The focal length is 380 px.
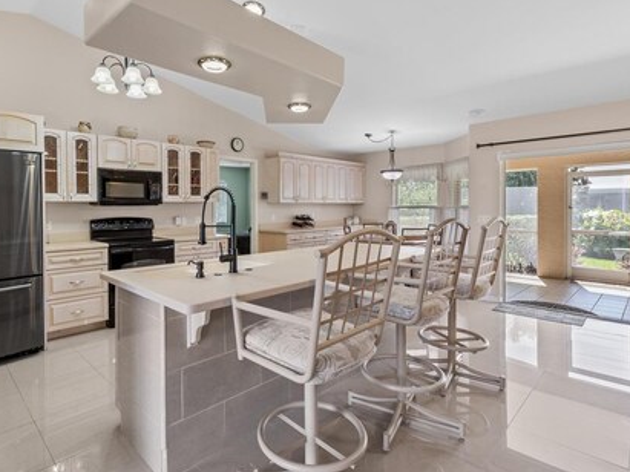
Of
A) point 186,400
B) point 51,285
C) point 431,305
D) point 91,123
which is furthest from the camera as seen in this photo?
point 91,123

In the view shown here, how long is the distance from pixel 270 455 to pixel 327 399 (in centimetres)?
114

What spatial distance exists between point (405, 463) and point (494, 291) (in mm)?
3983

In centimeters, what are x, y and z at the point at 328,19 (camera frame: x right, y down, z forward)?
(10, -183, 313)

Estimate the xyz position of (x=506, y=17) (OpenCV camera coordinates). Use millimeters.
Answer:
(1456, -1701, 3035)

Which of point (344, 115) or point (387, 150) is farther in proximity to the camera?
point (387, 150)

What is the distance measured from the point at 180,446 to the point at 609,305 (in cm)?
556

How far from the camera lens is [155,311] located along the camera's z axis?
5.69 ft

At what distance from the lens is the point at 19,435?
205cm

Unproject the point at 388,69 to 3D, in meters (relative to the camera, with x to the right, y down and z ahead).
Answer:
(0.74, -1.74, 3.98)

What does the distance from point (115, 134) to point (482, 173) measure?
482 cm

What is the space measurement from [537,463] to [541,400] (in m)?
0.75

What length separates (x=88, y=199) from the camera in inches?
151

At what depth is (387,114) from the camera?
524cm

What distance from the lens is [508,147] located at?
5265 millimetres

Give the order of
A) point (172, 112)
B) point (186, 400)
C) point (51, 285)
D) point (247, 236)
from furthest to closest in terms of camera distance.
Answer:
point (247, 236) → point (172, 112) → point (51, 285) → point (186, 400)

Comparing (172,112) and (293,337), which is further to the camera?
(172,112)

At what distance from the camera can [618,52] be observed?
3.56 metres

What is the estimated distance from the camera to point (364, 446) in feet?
5.32

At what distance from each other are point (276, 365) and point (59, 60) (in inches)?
165

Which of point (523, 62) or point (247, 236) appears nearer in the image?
point (523, 62)

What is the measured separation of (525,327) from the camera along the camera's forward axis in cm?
433

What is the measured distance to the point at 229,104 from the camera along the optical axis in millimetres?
5312
